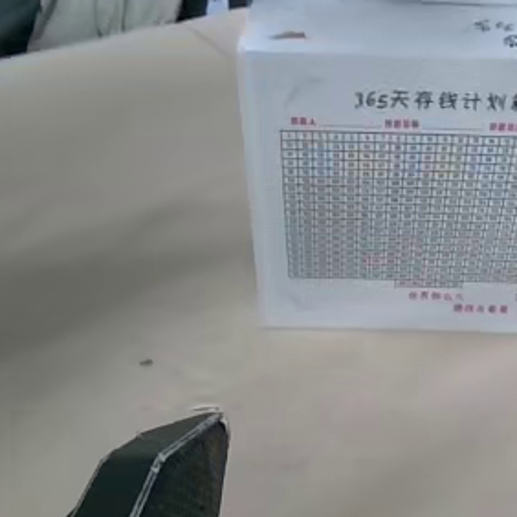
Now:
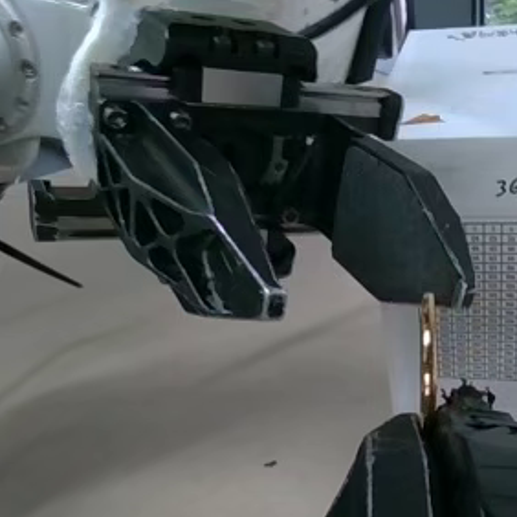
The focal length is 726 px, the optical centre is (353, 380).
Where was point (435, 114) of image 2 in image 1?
[300, 31]
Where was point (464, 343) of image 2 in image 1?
[325, 244]
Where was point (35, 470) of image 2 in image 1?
out of view
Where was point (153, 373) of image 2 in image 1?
[17, 285]
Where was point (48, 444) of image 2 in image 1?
out of view
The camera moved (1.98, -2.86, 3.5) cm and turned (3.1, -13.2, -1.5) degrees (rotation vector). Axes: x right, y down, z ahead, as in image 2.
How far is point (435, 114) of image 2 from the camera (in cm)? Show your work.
In image 1: (300, 31)
Lens distortion: small
Corrected for the turn = (300, 31) rotated by (-3.1, 13.2, 1.5) degrees = (476, 76)
Disparity in x = 476 − 435 = 41 px
Pixels from centre = 476 − 353 = 123 px
Depth = (focal length × move right − pixels from centre × move ahead) / disparity = (726 × 1.98 − 123 × 3.5) / 41 = (1437.48 − 430.5) / 41 = 1006.98 / 41 = 24.6 cm
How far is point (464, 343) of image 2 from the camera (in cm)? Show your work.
In image 1: (325, 244)
Lens distortion: small
Corrected for the turn = (325, 244) rotated by (-3.1, 13.2, 1.5) degrees = (497, 284)
Disparity in y = 284 − 343 = -59 px
Pixels from centre = 284 − 380 = -96 px
Depth = (focal length × move down − pixels from centre × move ahead) / disparity = (726 × (-2.86) − (-96) × 3.5) / (-59) = (-2076.36 − (-336)) / (-59) = -1740.36 / (-59) = 29.5 cm
